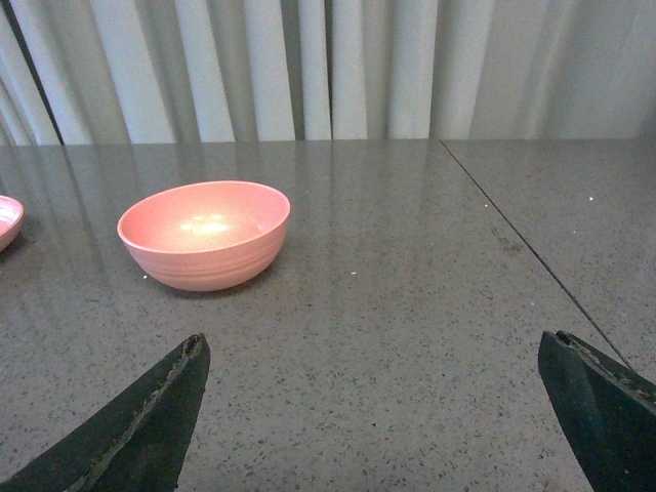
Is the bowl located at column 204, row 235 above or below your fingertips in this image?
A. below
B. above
B. above
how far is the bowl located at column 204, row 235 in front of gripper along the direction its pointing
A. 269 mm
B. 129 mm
A. 269 mm
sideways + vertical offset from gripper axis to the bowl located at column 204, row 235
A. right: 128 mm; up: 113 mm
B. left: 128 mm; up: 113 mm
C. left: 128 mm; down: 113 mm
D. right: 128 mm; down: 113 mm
C. left: 128 mm; down: 113 mm
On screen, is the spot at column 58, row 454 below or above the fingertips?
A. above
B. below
B. below
